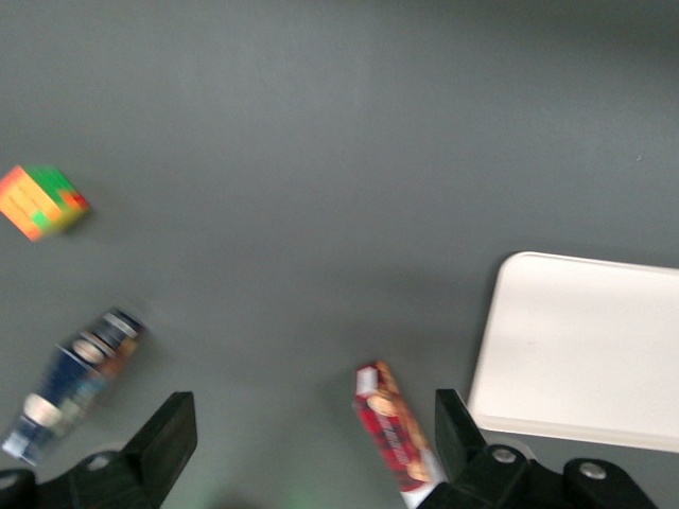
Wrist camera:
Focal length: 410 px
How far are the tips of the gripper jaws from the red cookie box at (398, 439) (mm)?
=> The red cookie box at (398, 439) is 400mm away.
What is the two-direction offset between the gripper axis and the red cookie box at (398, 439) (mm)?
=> It's 84mm to the right and 229mm down in the gripper's frame.
